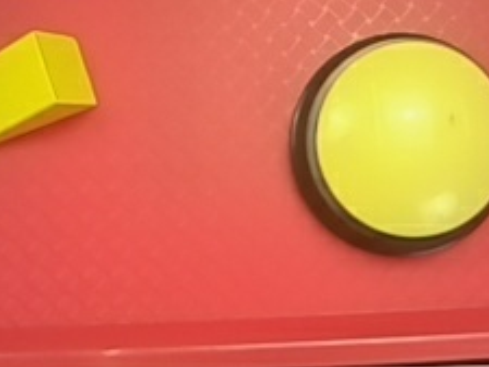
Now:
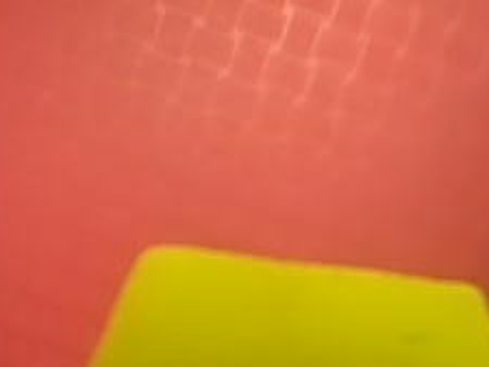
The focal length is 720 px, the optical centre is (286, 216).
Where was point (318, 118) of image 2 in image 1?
out of view
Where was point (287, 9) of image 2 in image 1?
out of view
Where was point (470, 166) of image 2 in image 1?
[291, 35]
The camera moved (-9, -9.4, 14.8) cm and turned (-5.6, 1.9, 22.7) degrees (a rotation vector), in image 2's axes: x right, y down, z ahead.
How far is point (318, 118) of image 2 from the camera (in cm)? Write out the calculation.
Same point in image 1: out of view, so can't triangulate
Estimated depth ~ 16.6 cm
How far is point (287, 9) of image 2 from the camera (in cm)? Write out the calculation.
Same point in image 1: out of view, so can't triangulate
Estimated depth ~ 16.5 cm
